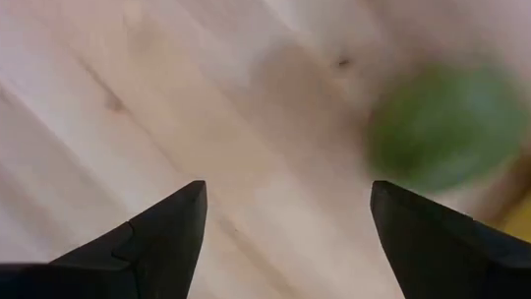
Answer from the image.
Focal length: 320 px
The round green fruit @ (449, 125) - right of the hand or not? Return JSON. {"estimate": true}
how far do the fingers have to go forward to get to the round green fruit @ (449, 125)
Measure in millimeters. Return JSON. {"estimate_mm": 42}
